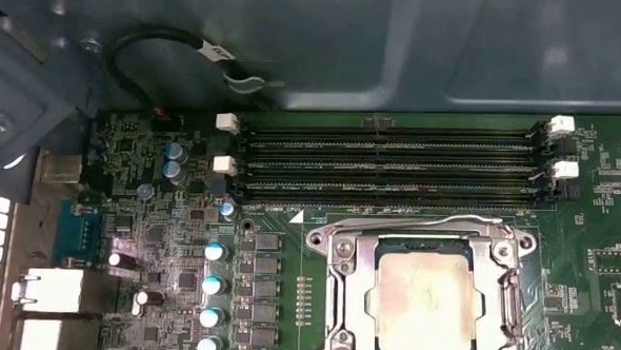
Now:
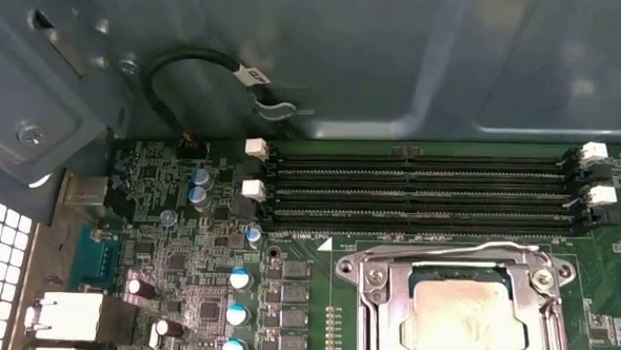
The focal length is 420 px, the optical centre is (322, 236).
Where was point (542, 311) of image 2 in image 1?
[500, 281]
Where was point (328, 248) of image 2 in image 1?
[300, 220]
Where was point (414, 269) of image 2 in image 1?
[380, 241]
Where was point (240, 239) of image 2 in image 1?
[215, 213]
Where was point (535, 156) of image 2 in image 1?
[506, 127]
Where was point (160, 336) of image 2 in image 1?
[141, 305]
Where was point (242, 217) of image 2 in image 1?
[215, 192]
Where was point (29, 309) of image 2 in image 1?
[15, 284]
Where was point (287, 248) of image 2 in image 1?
[260, 220]
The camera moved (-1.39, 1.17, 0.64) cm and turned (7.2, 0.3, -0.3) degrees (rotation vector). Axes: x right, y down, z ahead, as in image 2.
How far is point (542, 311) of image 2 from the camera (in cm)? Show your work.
In image 1: (500, 281)
Lens distortion: small
Corrected for the turn = (500, 281) rotated by (-7.2, -0.3, 0.3) degrees = (501, 336)
Disparity in x = 501 - 542 = -41 px
Pixels from centre = 501 - 322 = 179 px
Depth = (focal length * move right - pixels from centre * move ahead) / disparity = (420 * (-1.39) - 179 * 0.64) / (-41) = (-583.8 - 114.56) / (-41) = -698.36 / (-41) = 17.0 cm
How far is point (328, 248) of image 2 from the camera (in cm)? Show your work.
In image 1: (300, 220)
Lens distortion: small
Corrected for the turn = (300, 220) rotated by (-7.2, -0.3, 0.3) degrees = (298, 273)
Disparity in x = 298 - 328 = -30 px
Pixels from centre = 298 - 322 = -24 px
Depth = (focal length * move right - pixels from centre * move ahead) / disparity = (420 * (-1.39) - (-24) * 0.64) / (-30) = (-583.8 - (-15.36)) / (-30) = -568.44 / (-30) = 18.9 cm
